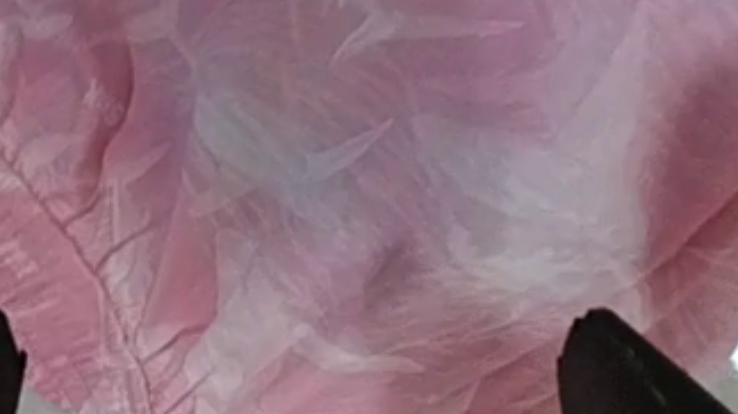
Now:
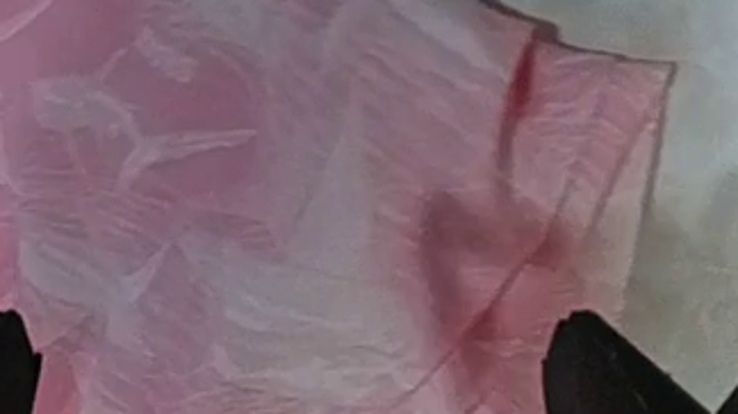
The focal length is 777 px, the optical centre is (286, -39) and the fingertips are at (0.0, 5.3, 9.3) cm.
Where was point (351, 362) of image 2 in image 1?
[576, 257]
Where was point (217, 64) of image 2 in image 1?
out of view
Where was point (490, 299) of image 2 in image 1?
[718, 209]
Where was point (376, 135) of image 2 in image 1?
[657, 44]
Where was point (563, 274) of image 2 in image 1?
out of view
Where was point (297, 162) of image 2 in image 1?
[582, 54]
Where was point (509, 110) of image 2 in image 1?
out of view
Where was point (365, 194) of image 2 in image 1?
[638, 96]
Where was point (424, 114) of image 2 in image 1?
[699, 35]
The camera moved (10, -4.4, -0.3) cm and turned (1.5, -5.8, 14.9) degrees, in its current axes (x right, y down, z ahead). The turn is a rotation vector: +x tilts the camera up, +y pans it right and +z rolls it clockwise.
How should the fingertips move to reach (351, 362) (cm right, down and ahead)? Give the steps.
Match in image 1: (576, 257)
Lens distortion: too large to triangulate
Depth by eye ≈ 18.2 cm
Right of the camera ≈ 1.7 cm
Down from the camera ≈ 10.4 cm
From the fingertips = (right, down, depth) - fingertips = (1.7, 10.4, 18.2) - (0.0, 5.3, 9.3) = (1.7, 5.1, 8.9) cm
Between the fingers? no
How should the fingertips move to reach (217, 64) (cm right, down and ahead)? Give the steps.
Match in image 1: out of view, so can't triangulate
Depth by eye ≈ 22.1 cm
Right of the camera = (x - centre x) * depth / focal length = (217 - 286) * 22.1 / 777 = -2.0 cm
Down from the camera = (y - centre y) * depth / focal length = (64 - (-39)) * 22.1 / 777 = 2.9 cm
From the fingertips = (right, down, depth) - fingertips = (-2.0, 2.9, 22.1) - (0.0, 5.3, 9.3) = (-2.0, -2.4, 12.8) cm
Between the fingers? no
